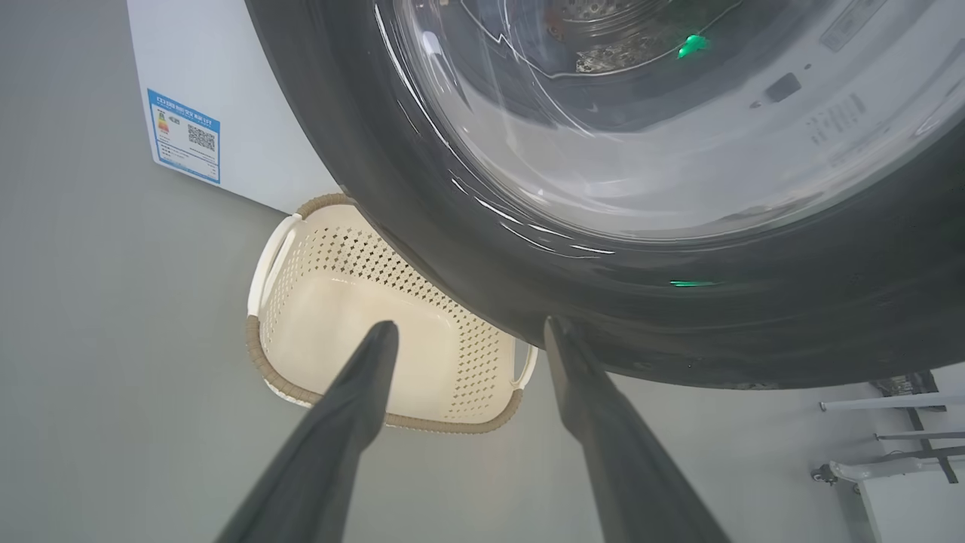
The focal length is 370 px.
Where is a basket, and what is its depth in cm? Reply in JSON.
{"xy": [333, 283], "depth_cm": 47.9}
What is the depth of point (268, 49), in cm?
23.5
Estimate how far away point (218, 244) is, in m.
0.421
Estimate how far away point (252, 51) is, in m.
0.285
